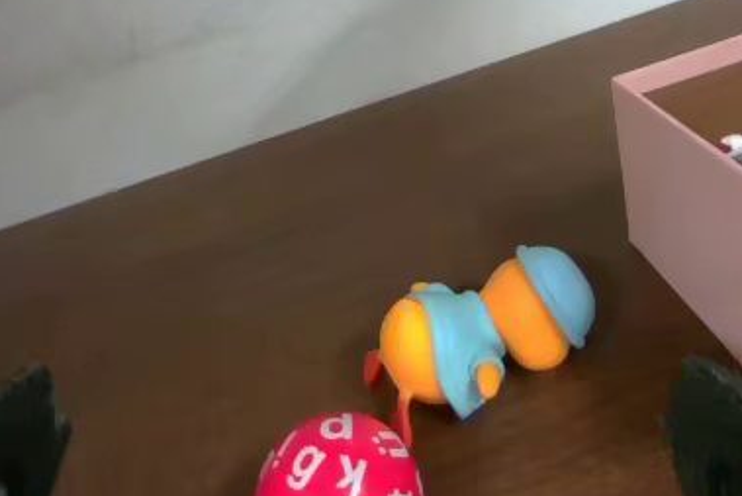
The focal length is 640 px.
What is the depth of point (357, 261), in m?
0.413
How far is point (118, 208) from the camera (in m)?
0.598
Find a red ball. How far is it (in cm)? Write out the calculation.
Position in the image: (339, 475)
Edge pixels: (263, 466), (417, 466)
Apparent size = 417 - 263 = 154 px
Actual size ≈ 5.5 cm
Distance = focal length · actual size / apparent size = 640 · 5.5 / 154 = 22.9 cm
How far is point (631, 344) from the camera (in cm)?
29.5
